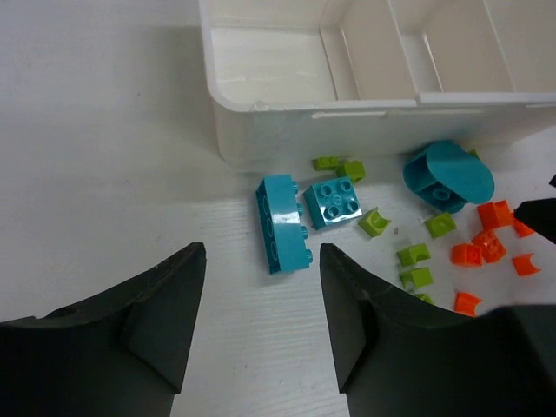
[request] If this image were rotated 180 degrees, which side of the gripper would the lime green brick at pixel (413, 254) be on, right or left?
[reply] left
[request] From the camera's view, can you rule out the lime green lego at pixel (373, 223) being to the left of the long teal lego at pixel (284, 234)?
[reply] yes
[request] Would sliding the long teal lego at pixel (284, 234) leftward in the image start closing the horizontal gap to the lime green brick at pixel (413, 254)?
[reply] no
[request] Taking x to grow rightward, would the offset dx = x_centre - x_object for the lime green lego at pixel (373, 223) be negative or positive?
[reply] negative
